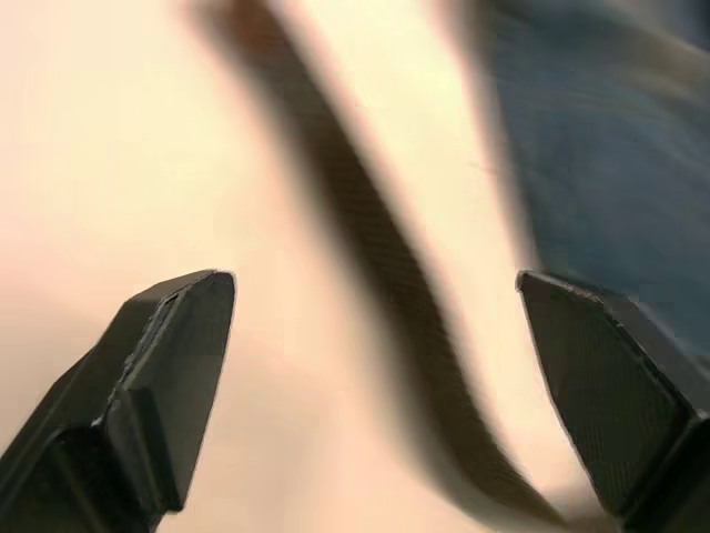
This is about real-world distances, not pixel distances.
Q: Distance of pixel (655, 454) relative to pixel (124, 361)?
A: 7.6 cm.
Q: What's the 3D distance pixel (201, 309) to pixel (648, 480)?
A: 7.7 cm.
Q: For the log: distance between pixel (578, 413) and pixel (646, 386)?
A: 1.8 cm.
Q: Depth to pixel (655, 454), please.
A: 6.1 cm.
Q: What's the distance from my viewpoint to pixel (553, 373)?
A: 8.8 cm.
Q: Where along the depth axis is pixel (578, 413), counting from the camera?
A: 7.8 cm.
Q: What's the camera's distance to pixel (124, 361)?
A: 6.1 cm.
